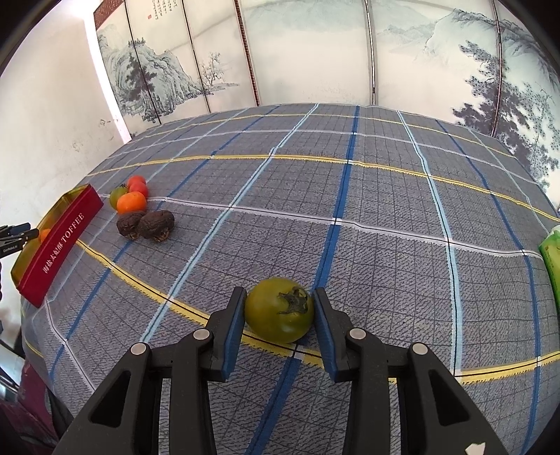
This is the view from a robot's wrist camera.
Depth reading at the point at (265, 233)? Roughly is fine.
Estimated at 18 centimetres.
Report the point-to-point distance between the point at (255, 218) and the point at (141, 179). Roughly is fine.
roughly 22 centimetres
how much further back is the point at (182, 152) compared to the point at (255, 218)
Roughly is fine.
Roughly 18 centimetres.
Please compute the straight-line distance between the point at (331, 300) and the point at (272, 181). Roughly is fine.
They're about 15 centimetres apart.
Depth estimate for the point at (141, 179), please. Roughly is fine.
I'd say 27 centimetres.
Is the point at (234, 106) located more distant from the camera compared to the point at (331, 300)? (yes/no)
yes
